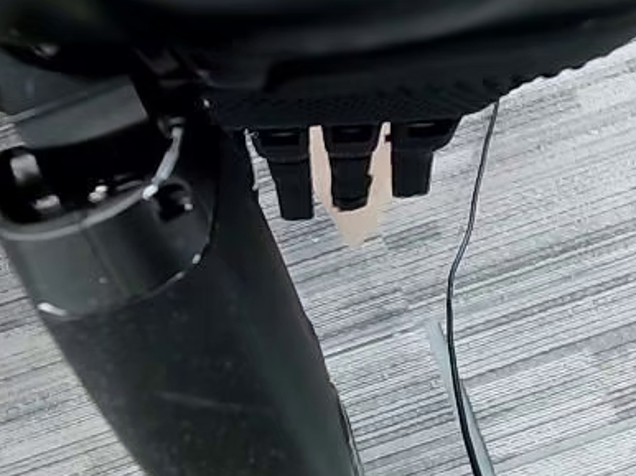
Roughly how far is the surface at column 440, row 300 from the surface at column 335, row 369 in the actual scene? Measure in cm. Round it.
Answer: around 14 centimetres
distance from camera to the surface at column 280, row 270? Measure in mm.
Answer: around 82 millimetres
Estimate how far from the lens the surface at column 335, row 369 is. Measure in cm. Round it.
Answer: around 55 centimetres
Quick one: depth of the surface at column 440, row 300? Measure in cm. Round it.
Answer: around 57 centimetres
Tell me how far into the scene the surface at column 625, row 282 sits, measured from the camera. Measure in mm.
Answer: around 580 millimetres
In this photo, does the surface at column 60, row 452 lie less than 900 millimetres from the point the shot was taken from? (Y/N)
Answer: Y
